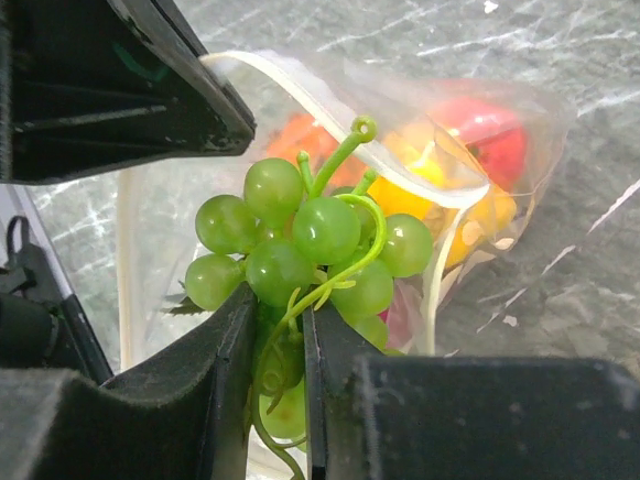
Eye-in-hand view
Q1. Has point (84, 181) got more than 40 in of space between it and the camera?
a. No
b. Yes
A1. a. No

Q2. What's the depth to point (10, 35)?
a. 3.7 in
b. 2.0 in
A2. a. 3.7 in

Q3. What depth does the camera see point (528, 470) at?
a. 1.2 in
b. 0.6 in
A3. a. 1.2 in

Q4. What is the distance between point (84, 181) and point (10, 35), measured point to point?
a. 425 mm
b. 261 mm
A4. a. 425 mm

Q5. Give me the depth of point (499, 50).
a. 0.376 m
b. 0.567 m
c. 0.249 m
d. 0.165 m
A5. a. 0.376 m

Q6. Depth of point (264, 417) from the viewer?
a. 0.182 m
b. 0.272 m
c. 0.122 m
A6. c. 0.122 m

